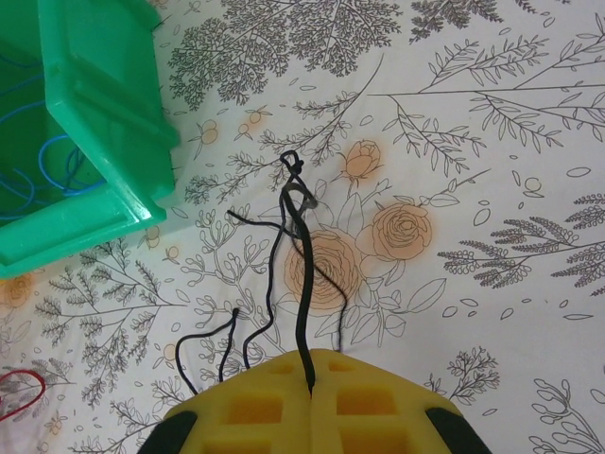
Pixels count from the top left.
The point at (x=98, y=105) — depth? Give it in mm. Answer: 162 mm
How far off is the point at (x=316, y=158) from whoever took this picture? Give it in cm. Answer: 19 cm
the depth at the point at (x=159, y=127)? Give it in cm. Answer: 20 cm
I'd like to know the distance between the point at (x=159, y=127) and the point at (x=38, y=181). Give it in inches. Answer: 4 in
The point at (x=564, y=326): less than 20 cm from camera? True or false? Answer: true
